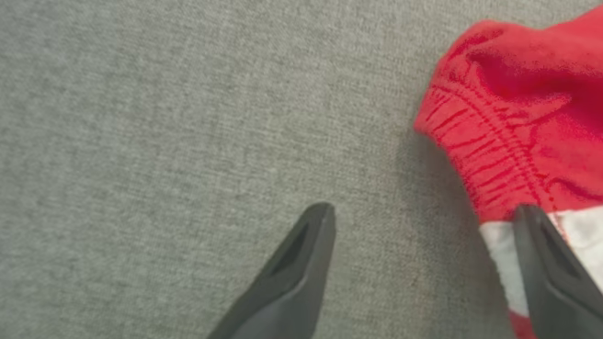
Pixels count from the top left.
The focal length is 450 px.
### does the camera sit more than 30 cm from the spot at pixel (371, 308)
nope

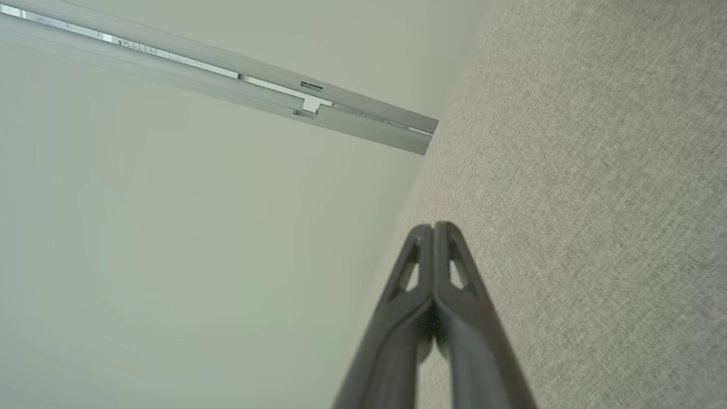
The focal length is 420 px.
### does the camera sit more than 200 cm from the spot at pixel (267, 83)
nope

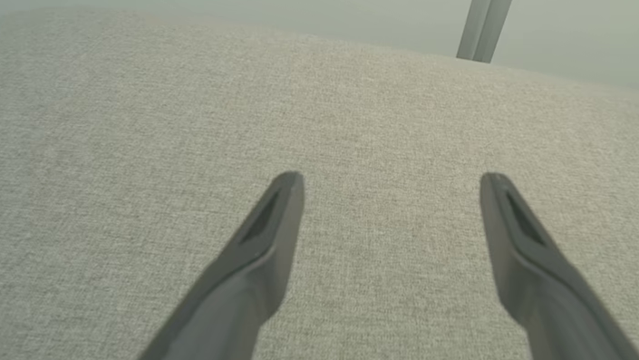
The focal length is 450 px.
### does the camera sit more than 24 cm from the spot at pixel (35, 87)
yep

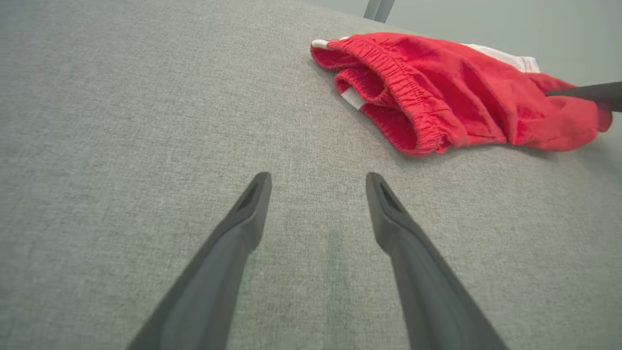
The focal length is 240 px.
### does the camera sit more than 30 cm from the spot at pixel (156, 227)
nope

